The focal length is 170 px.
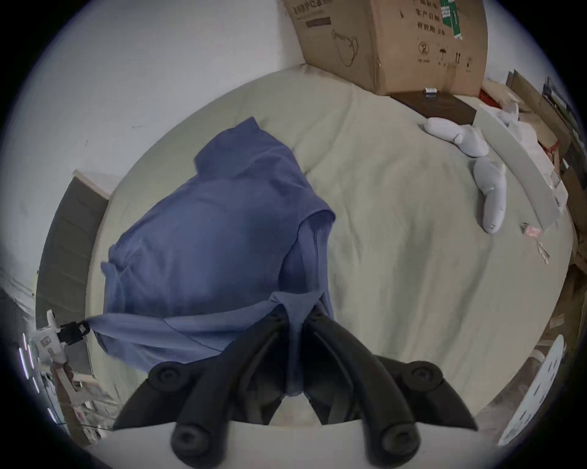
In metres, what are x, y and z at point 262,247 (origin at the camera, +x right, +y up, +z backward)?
(-0.036, -0.015, -0.200)

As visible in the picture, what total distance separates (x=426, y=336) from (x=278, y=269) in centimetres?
17.1

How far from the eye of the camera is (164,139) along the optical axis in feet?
1.99

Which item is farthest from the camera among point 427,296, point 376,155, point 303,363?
point 376,155

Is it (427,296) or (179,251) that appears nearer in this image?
(427,296)

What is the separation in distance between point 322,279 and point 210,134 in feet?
1.58

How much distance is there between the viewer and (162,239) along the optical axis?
268 millimetres

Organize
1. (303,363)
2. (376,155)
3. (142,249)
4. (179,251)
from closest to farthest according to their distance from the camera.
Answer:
1. (303,363)
2. (376,155)
3. (179,251)
4. (142,249)

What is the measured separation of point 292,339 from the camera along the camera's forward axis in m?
0.08

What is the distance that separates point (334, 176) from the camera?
0.22m

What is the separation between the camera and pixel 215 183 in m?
0.27

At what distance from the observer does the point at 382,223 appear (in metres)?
0.18

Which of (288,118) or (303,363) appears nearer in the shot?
(303,363)

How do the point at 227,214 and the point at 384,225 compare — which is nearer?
the point at 384,225

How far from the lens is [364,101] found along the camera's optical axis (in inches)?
11.18

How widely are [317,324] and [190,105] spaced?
39.73 inches

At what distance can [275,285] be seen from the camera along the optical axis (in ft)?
0.58

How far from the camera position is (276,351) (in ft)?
0.23

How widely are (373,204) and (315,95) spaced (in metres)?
0.35

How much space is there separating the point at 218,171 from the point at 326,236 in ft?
0.75

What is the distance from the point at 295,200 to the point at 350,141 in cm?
13.8

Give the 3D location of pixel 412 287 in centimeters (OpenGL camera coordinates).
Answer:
(11.8, -5.2, -14.1)

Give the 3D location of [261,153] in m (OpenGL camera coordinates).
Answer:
(-0.051, 0.130, -0.255)
